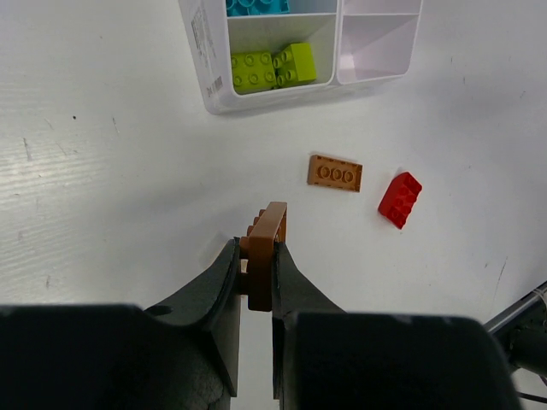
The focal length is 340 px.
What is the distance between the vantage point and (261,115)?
0.330 meters

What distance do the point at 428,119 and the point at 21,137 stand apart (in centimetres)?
44.2

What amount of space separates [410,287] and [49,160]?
0.423 meters

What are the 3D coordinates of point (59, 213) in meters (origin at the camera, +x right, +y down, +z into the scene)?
(-0.166, 0.005, 0.258)

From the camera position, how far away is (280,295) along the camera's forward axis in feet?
0.281

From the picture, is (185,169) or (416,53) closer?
(185,169)

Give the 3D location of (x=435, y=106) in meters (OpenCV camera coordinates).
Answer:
(0.218, -0.135, 0.444)

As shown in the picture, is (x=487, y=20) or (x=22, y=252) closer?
(x=22, y=252)

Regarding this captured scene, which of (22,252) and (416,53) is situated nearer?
(22,252)

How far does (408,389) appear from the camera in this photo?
0.029m

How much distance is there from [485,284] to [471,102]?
0.902 feet

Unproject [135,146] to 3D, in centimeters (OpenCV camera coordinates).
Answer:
(-11.5, -5.1, 28.0)

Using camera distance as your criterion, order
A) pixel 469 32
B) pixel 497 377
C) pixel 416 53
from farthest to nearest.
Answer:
pixel 469 32
pixel 416 53
pixel 497 377

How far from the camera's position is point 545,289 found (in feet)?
1.934

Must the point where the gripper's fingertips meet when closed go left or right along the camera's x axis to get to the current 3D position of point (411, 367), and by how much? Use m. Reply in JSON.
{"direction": "right", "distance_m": 0.019}

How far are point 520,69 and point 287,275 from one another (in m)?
0.630

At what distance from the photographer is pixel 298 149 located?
35.2 cm

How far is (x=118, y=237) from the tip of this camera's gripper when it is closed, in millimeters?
177

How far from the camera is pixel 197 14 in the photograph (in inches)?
10.05

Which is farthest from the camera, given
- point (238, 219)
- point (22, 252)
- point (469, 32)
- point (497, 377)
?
point (469, 32)

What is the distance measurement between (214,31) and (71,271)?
0.214m

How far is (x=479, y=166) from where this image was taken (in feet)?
1.619

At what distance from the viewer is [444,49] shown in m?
0.447

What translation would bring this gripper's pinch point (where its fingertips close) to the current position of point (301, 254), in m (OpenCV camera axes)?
(0.037, 0.034, 0.210)

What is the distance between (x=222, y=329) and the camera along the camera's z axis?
0.263 feet

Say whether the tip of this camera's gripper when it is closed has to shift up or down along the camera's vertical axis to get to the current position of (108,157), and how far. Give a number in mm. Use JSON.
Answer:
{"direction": "up", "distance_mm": 58}

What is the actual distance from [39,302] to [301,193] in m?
0.249
